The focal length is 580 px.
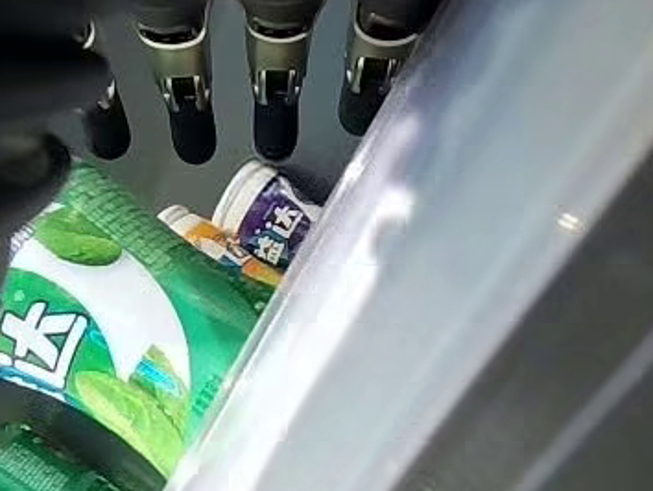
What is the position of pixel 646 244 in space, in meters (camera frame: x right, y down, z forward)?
(0.031, 0.000, 0.061)

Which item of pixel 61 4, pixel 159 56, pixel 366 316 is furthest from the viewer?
pixel 159 56

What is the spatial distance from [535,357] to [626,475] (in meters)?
0.017

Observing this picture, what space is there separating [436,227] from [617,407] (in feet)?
0.087

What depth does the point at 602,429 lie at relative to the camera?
0.224 ft

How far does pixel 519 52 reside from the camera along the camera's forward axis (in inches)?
2.65

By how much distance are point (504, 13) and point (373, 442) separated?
0.183ft

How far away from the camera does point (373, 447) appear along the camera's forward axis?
0.262 feet

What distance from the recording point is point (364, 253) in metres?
0.084

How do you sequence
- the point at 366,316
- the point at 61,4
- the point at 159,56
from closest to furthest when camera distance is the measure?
the point at 61,4, the point at 366,316, the point at 159,56

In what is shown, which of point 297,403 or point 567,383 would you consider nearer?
point 567,383

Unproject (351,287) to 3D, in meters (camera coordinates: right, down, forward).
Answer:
(0.003, 0.006, 0.086)

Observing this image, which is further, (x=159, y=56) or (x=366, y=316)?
(x=159, y=56)

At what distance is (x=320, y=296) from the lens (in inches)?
3.62

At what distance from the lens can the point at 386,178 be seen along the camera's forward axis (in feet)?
0.275

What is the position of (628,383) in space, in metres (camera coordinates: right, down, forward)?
(0.031, 0.014, 0.066)

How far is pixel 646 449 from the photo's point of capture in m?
0.069

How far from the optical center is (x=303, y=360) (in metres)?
0.094

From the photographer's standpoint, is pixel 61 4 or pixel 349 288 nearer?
pixel 61 4

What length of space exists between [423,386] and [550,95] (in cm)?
3.6

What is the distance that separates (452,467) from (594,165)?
1.51 inches

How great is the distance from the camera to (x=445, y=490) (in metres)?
0.075

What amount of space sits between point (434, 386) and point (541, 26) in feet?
0.139
